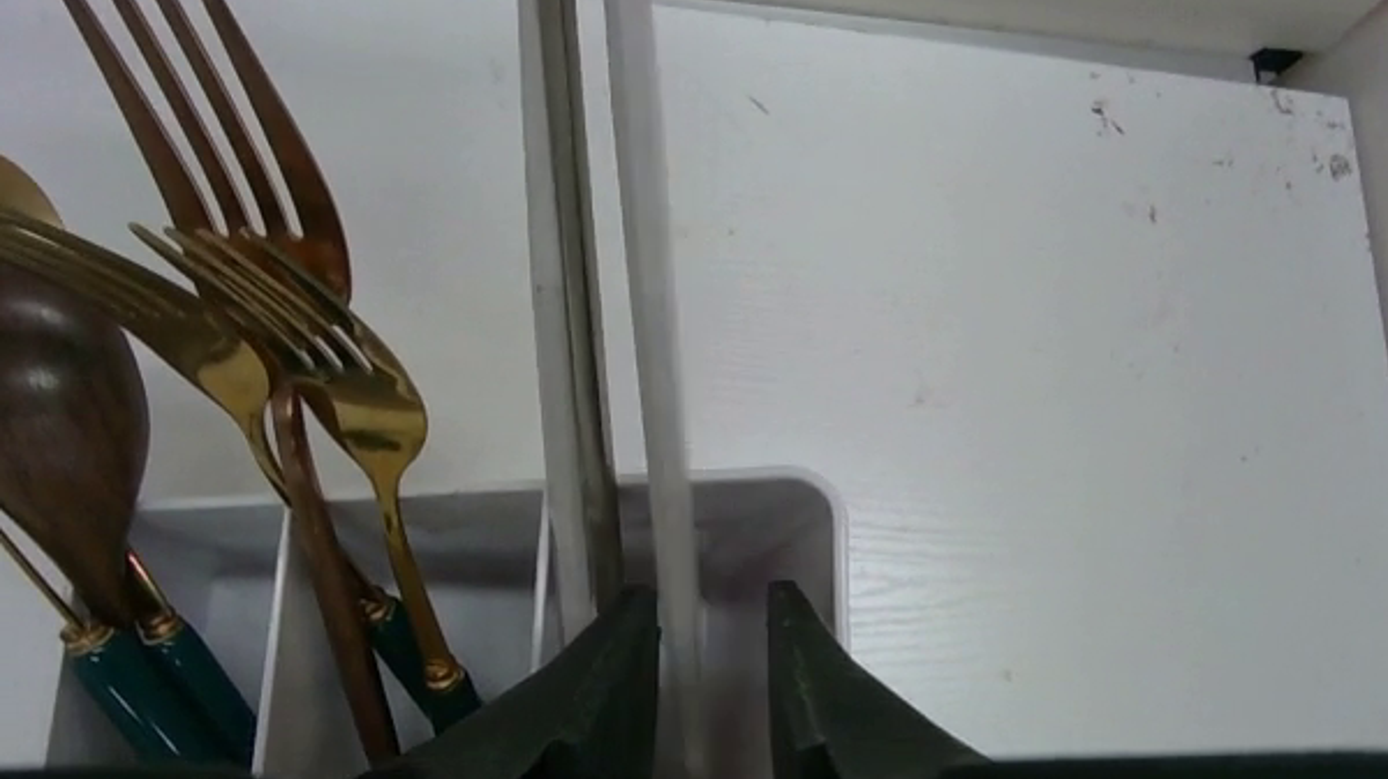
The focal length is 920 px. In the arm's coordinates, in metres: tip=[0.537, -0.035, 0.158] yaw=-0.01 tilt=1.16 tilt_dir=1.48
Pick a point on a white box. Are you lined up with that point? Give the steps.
White box: at (776, 500)
Where the gripper would land if lowered straight down: (655, 669)
Error right in the image ≈ 0.011 m
Error up in the image ≈ 0.018 m
Image right, in the arm's axes = (cos(yaw), sin(yaw)) = (cos(-0.01), sin(-0.01)) = (1.000, -0.010)
Image up, in the arm's axes = (-sin(yaw), cos(yaw)) = (0.010, 1.000)
Move = error right * image right + error up * image up = 0.011 * (1.000, -0.010) + 0.018 * (0.010, 1.000) = (0.011, 0.018) m
Target = tip + move = (0.537, -0.035) + (0.011, 0.018) = (0.548, -0.017) m
Distance to move = sqrt(0.011^2 + 0.018^2) = 0.021 m
Lined up (within 0.02 m)? 0.021 >= 0.02, so no
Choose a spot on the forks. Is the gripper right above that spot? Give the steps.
Forks: at (304, 317)
Where the gripper would land if lowered straight down: (655, 669)
Error right in the image ≈ -0.066 m
Error up in the image ≈ 0.043 m
Image right, in the arm's axes = (cos(yaw), sin(yaw)) = (cos(-0.01), sin(-0.01)) = (1.000, -0.010)
Image up, in the arm's axes = (-sin(yaw), cos(yaw)) = (0.010, 1.000)
Move = error right * image right + error up * image up = -0.066 * (1.000, -0.010) + 0.043 * (0.010, 1.000) = (-0.066, 0.044) m
Target = tip + move = (0.537, -0.035) + (-0.066, 0.044) = (0.471, 0.009) m
Distance to move = sqrt((-0.066)^2 + 0.044^2) = 0.079 m
Lined up (within 0.02 m)? 0.079 >= 0.02, so no
